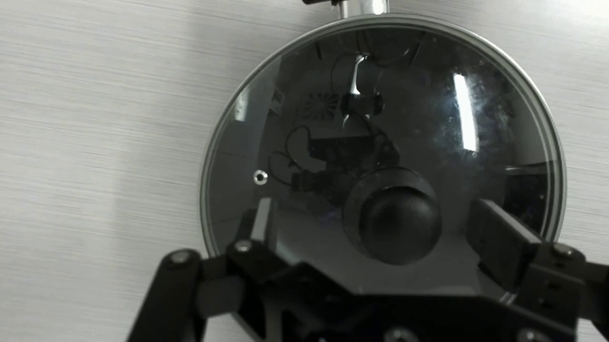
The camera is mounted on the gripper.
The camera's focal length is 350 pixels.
Q: How far does the surface at [22, 27] lie from the point of view of this shot?
A. 94 centimeters
B. 33 centimeters
C. 55 centimeters
D. 159 centimeters
A: B
Q: Which of the grey counter at [95, 143] and the surface at [575, 292] is at the front, depth-wise?
A. the surface at [575, 292]
B. the grey counter at [95, 143]
A: A
Q: Could you estimate how far the surface at [288, 37] is from the camera?
A. 33 centimeters
B. 123 centimeters
C. 239 centimeters
D. 64 centimeters
A: A
Q: Where along the depth axis is the surface at [553, 92], counting from the camera?
A. 23 centimeters
B. 16 centimeters
C. 34 centimeters
A: C
